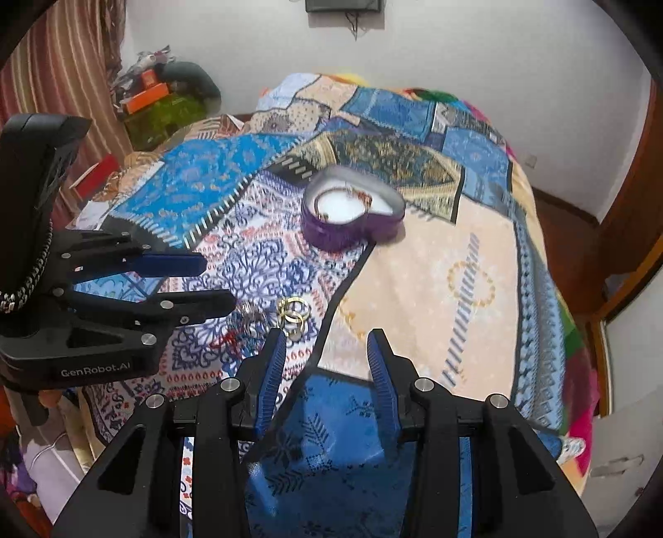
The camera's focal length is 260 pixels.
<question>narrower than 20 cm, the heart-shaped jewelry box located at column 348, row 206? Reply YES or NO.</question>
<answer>YES</answer>
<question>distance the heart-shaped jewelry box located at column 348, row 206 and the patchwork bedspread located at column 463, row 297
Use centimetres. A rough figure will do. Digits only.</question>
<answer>14</answer>
